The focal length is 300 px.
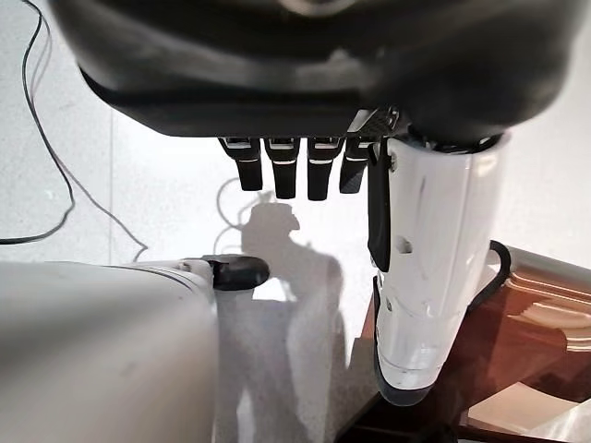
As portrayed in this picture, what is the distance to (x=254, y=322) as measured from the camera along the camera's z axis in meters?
0.55

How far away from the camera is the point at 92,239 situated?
0.54m

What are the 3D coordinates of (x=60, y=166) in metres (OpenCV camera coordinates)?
(-0.445, -0.095, 0.548)

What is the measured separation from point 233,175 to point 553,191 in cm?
69.7

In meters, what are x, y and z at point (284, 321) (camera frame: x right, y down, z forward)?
(-0.034, 0.192, 0.552)

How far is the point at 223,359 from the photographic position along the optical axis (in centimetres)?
53.0

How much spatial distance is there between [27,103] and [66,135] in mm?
97

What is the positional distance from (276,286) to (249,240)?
101mm

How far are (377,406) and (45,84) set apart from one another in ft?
2.80

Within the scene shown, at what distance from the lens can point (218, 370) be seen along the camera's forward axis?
1.729 feet

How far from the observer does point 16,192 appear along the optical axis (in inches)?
21.11

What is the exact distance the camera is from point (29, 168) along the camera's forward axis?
54.3 centimetres

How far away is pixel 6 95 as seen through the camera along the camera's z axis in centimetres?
55.7

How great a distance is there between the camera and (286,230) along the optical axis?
578 mm

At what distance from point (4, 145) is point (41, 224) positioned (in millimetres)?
168

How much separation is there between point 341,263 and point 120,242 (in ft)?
1.34

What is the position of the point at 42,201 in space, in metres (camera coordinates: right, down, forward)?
(-0.468, -0.030, 0.537)

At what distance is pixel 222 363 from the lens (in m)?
0.53
